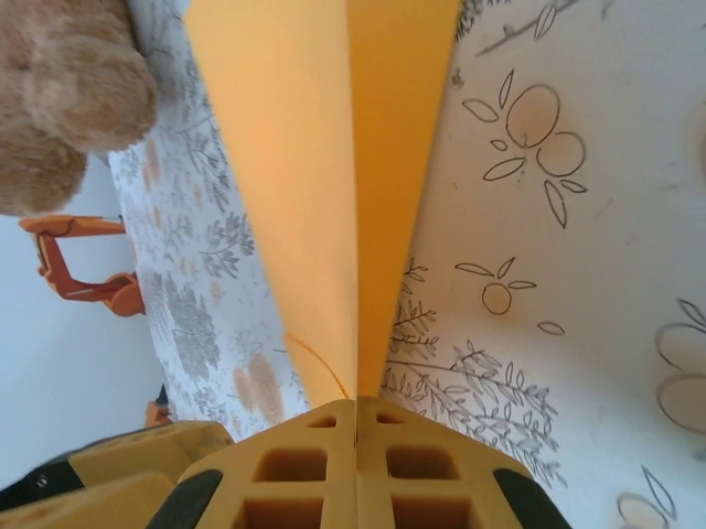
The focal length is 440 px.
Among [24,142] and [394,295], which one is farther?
[24,142]

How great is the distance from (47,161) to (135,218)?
20.8 centimetres

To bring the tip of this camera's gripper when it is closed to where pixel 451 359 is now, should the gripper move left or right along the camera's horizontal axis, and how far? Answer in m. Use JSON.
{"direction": "right", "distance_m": 0.027}

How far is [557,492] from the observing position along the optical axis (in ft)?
0.337

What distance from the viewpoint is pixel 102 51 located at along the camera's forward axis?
0.222 m

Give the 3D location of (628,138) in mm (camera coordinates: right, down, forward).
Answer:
(48, -22, 76)

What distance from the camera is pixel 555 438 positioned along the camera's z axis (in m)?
0.100

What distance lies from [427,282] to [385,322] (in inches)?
0.69

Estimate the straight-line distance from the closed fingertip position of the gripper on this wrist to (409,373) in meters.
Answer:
0.049

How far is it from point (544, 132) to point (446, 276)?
4.5 centimetres

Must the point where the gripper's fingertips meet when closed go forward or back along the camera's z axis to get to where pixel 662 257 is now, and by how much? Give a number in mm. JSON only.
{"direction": "back", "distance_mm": 18}

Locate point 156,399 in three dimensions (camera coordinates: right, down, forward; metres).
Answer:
(-0.282, 0.194, 0.616)

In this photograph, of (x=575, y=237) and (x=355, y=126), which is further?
(x=355, y=126)

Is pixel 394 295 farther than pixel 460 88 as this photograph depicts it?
Yes

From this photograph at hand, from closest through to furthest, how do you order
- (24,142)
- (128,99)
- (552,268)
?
(552,268)
(128,99)
(24,142)

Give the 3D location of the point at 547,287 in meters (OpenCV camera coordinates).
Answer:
(0.042, 0.005, 0.094)

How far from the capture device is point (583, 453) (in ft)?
0.312

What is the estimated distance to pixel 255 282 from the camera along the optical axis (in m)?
0.230

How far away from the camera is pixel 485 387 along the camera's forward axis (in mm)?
114

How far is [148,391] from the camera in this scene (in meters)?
0.612

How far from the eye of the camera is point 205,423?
17.2 cm

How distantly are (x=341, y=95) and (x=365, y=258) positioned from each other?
0.044 meters

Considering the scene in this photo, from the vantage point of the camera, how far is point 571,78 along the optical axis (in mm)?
81

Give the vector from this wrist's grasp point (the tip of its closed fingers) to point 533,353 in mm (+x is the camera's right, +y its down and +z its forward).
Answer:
(41, -13, 7)

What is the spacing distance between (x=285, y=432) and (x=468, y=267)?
61 mm

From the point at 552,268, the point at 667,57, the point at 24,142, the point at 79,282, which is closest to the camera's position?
the point at 667,57
